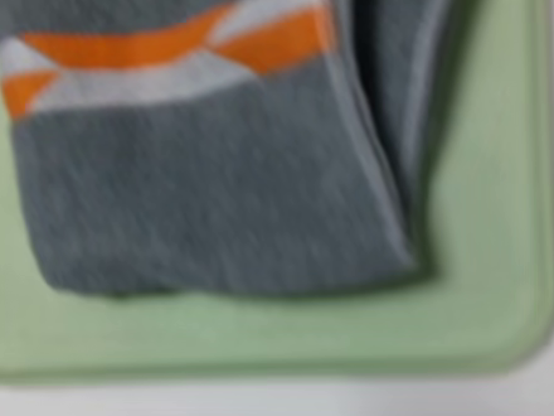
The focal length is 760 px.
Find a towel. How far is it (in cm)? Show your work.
Location: (218, 100)
Edges: (10, 118), (426, 118)
Size in pixels = 426 - 10 = 416 px
Actual size ≈ 17.7 cm
Distance from the camera = focal length × actual size / size in pixels = 760 × 17.7 / 416 = 32.3 cm
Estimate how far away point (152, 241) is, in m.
0.316
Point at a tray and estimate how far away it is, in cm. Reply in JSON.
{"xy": [484, 308], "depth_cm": 32.4}
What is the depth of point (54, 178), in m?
0.323
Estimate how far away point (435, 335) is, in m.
0.326
